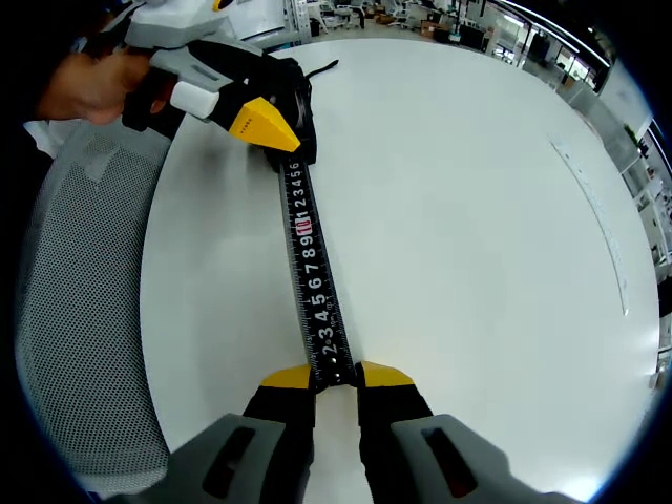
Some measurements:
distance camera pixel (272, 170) It's 180 millimetres away.
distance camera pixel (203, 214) It's 171 millimetres away.
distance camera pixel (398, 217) It's 157 millimetres away.
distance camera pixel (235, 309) It's 142 millimetres away.
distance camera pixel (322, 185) It's 170 millimetres away.
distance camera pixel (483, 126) It's 196 millimetres away.
